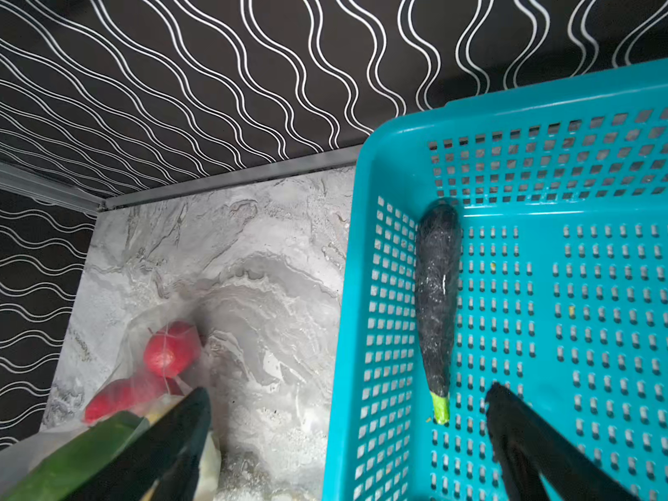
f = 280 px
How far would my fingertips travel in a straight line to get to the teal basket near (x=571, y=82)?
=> about 0.201 m
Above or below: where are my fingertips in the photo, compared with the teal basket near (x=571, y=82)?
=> below
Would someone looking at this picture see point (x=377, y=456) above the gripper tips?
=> no
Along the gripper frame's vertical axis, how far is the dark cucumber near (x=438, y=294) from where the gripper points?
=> down: 0.053 m
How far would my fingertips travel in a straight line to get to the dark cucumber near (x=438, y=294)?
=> about 0.157 m
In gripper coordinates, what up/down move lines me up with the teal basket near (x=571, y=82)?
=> up: 0.092 m
